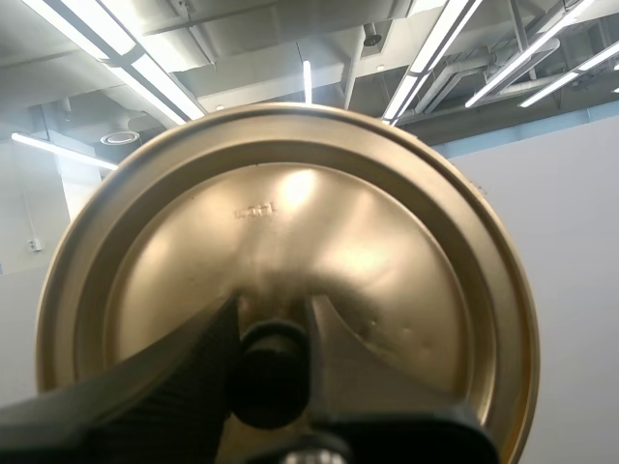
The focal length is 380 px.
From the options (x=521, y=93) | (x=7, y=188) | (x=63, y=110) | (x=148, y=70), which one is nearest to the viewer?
(x=148, y=70)

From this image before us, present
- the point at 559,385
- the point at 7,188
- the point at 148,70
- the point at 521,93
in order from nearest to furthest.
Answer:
the point at 559,385, the point at 148,70, the point at 7,188, the point at 521,93

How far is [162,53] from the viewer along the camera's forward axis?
2.28 meters

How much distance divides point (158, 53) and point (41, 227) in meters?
2.30

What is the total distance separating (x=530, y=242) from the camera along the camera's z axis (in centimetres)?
48.6

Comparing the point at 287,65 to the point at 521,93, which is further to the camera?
the point at 521,93

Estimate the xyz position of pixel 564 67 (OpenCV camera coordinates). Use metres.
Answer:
(3.156, -2.089, 4.738)

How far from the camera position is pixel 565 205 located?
48.8 centimetres

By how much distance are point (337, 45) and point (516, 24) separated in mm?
2001

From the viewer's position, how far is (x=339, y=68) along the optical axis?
4.36m

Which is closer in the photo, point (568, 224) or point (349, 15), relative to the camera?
point (568, 224)

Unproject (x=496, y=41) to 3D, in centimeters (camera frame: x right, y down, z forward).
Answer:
(212.0, -223.8, 438.1)

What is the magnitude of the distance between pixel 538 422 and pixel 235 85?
162.40 inches

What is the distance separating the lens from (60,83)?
2.32 meters

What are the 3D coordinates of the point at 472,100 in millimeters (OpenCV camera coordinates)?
(2030, -1706, 4863)

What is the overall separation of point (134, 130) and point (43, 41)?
184.2 cm

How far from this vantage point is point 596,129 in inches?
19.65

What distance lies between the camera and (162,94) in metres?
2.45

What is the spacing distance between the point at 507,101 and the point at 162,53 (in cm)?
462.0

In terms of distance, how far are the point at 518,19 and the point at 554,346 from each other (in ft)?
15.41

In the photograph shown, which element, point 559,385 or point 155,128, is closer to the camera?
point 559,385

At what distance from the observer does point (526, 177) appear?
19.43 inches

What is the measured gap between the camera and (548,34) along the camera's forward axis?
3438mm
